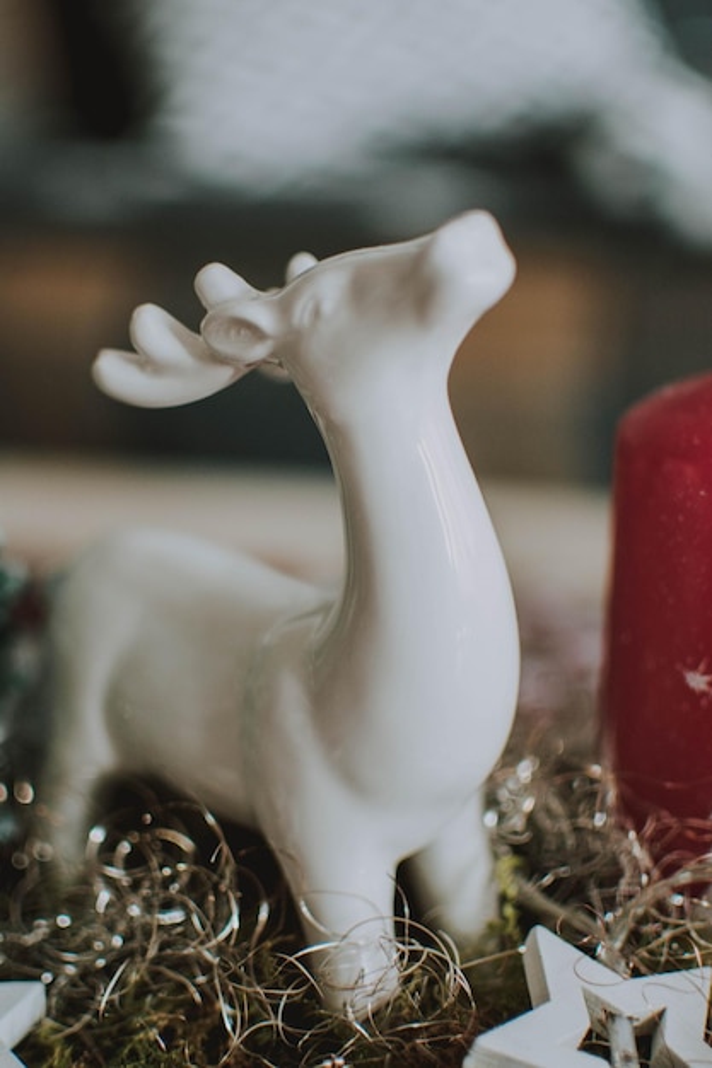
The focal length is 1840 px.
Jaw opening for the white ceramic deer figurine at pixel (297, 655)? Answer in inches. Number only.
3.2
Give the depth of the white ceramic deer figurine at pixel (297, 655) relative to the camera. Answer in inches. Number only.
13.2
